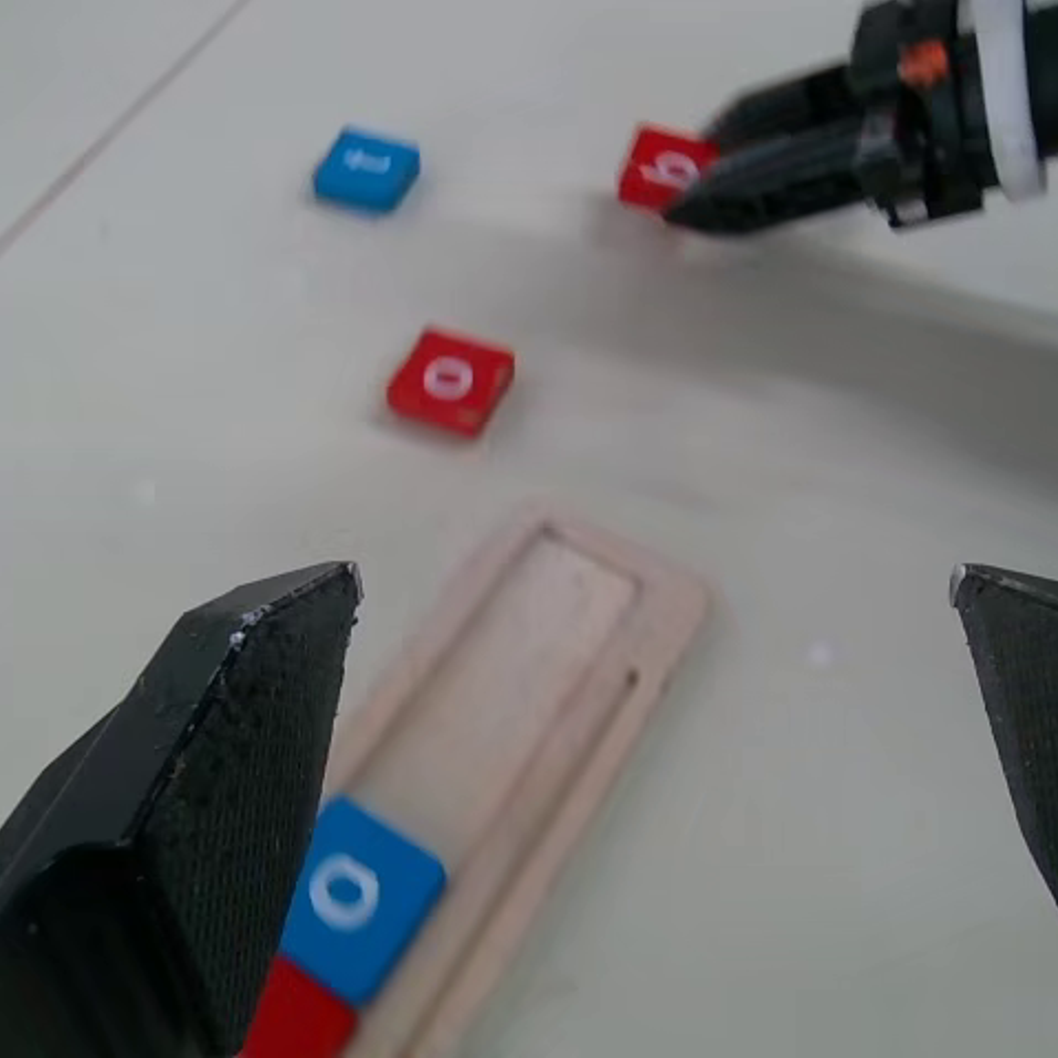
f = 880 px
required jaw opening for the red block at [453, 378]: 1 inch.
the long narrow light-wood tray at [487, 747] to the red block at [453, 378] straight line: 4 inches.
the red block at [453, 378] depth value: 10 inches.
